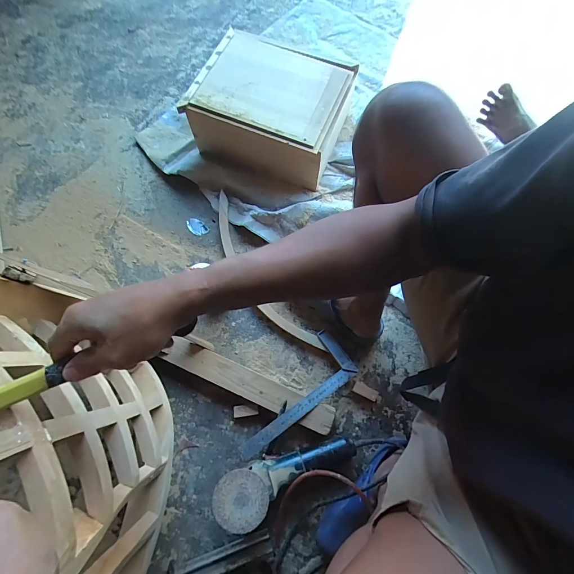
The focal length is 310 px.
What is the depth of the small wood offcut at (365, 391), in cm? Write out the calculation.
Edges: (353, 385), (378, 397)
Actual size: about 6.3 cm
Apparent size = sqrt((378 - 353)^2 + (397 - 385)^2) = 28 px
Distance from the camera = focal length * actual size / apparent size = 310 * 6.3 / 28 = 69.8 cm
